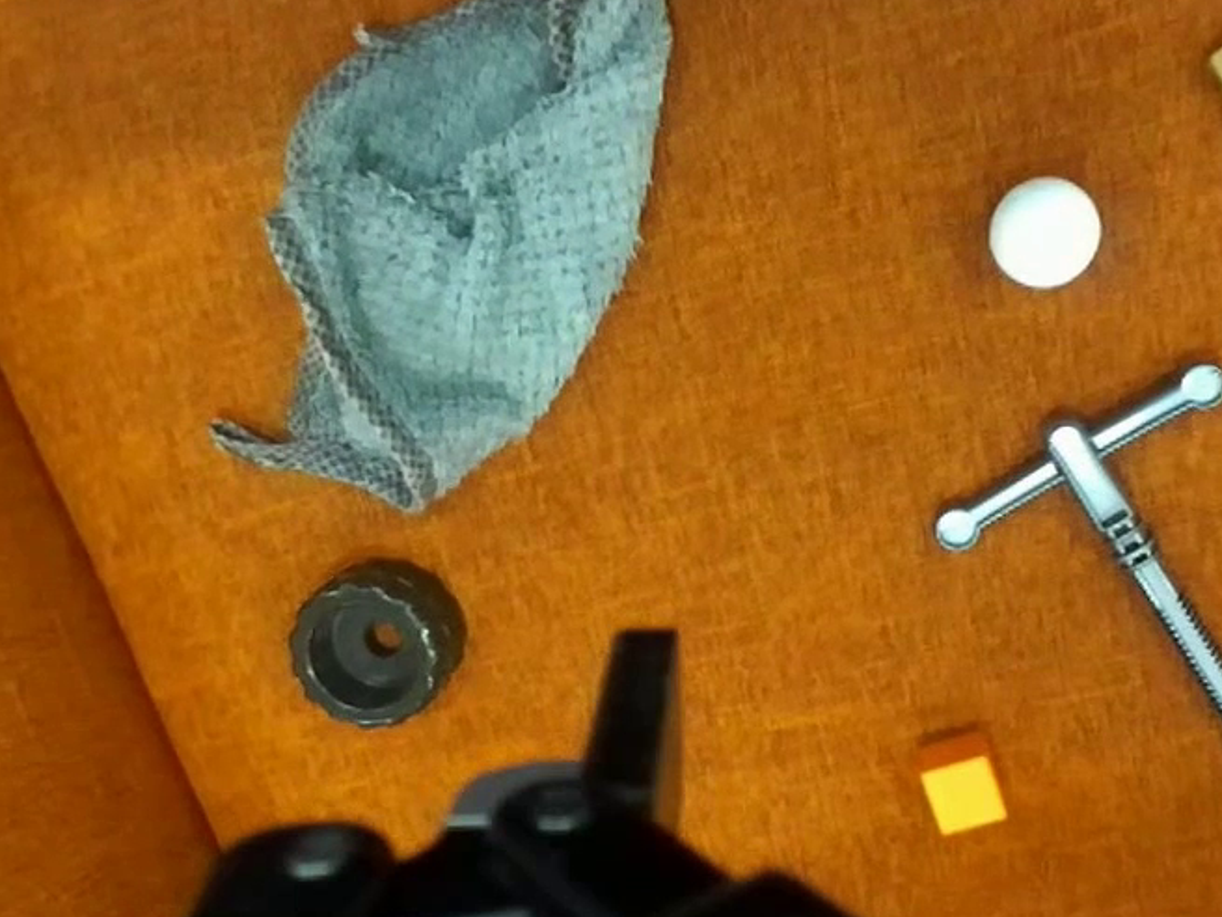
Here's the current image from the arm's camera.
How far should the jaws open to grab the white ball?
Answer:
The white ball measures 0.04 metres across.
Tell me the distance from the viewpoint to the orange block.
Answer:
In this image, the depth of the orange block is roughly 0.50 metres.
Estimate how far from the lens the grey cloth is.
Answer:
From the lens, the grey cloth is about 0.47 metres away.
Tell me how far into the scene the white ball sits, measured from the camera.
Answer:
The white ball lies at roughly 0.43 metres from the camera.
